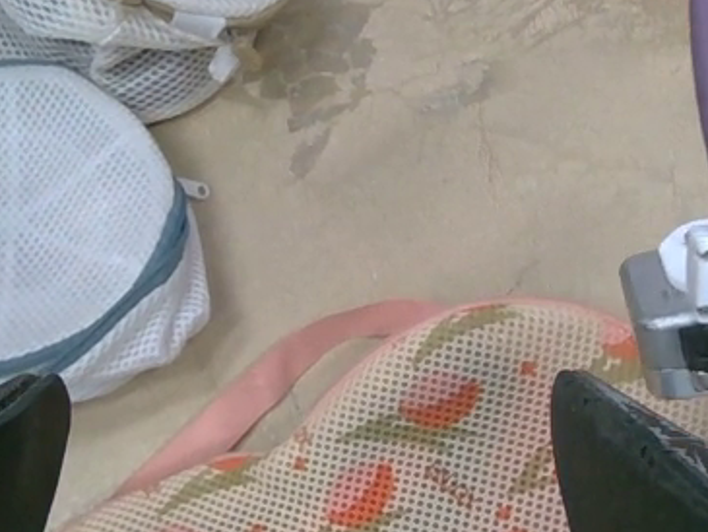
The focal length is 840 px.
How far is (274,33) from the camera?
0.46 meters

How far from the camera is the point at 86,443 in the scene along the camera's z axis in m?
0.38

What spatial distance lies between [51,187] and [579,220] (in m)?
0.25

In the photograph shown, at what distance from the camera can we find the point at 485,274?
0.40 metres

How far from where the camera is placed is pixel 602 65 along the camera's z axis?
43.7 centimetres

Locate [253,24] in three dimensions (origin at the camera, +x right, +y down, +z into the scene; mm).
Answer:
(-49, -116, 398)

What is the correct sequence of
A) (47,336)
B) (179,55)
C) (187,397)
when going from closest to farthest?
(47,336)
(187,397)
(179,55)

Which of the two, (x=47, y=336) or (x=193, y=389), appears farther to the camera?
(x=193, y=389)

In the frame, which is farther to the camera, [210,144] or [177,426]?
[210,144]

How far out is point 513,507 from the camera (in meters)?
0.31

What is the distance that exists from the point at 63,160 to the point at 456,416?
224 mm

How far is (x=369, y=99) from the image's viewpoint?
441mm

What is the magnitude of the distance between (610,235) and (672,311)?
0.705 ft

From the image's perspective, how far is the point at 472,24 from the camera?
1.493ft

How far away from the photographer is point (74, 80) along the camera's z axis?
404mm

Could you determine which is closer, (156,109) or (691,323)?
(691,323)

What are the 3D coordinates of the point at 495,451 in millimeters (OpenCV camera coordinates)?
(53, 69, 314)

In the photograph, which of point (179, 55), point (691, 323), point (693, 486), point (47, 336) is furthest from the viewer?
point (179, 55)

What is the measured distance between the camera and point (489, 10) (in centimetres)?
45.8

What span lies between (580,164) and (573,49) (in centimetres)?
7.0

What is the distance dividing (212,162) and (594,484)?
0.34 m

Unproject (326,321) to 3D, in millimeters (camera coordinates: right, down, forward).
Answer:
(-13, 26, 391)
